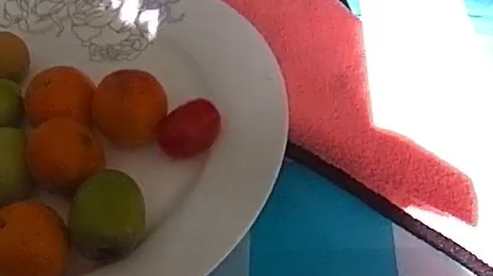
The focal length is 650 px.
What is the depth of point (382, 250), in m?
0.245
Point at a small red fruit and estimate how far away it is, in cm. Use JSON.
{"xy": [187, 131], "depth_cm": 25.4}
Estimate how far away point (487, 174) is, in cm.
23.2
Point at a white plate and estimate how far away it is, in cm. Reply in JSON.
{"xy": [99, 25], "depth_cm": 31.7}
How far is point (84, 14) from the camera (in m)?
0.320
